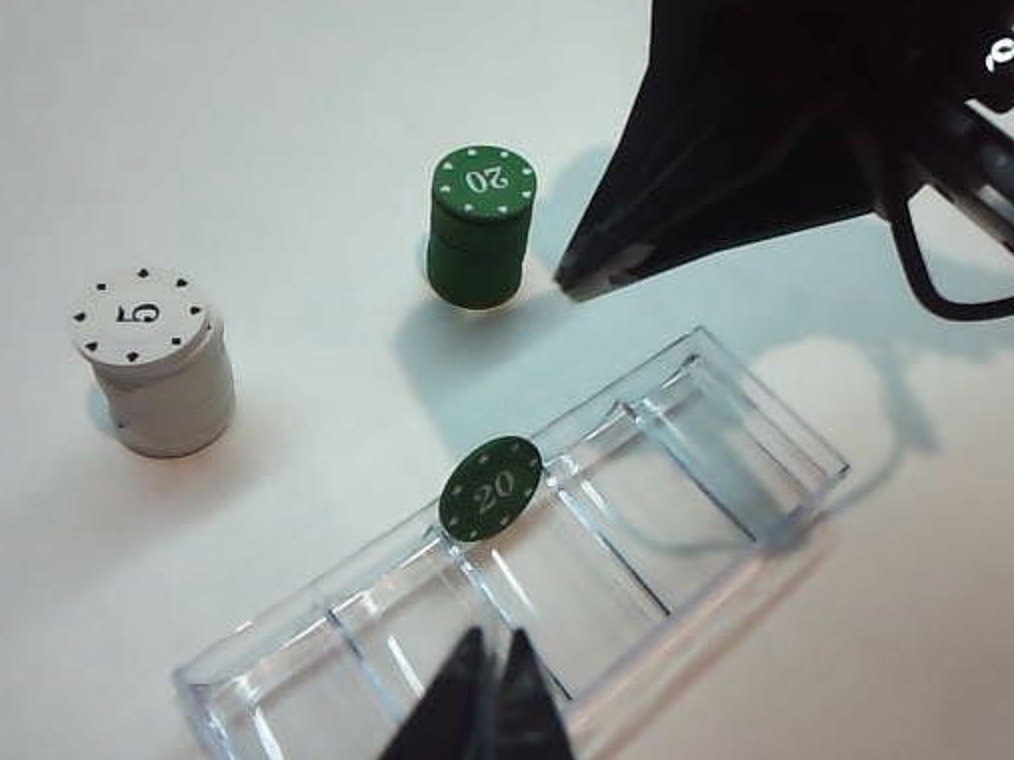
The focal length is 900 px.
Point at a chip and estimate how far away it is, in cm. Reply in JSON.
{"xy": [489, 489], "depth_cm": 28.5}
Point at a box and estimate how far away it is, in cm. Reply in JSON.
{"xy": [725, 443], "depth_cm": 33.6}
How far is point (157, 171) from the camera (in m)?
0.38
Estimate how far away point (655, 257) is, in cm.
23.0
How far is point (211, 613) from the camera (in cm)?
27.3
